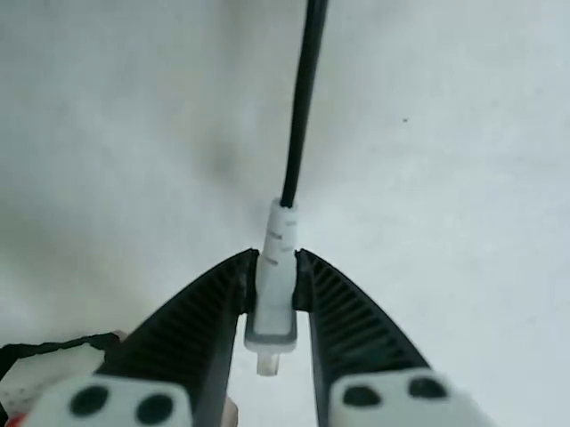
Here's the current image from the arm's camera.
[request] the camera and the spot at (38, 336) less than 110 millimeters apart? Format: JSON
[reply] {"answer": false}
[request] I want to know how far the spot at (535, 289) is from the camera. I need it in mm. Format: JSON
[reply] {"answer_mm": 146}
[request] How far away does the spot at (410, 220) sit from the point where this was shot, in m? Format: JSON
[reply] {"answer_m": 0.134}
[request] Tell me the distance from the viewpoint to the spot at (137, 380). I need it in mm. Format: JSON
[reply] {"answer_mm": 79}
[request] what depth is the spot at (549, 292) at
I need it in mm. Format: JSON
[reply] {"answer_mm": 146}
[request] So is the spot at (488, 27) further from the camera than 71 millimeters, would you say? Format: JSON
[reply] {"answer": true}
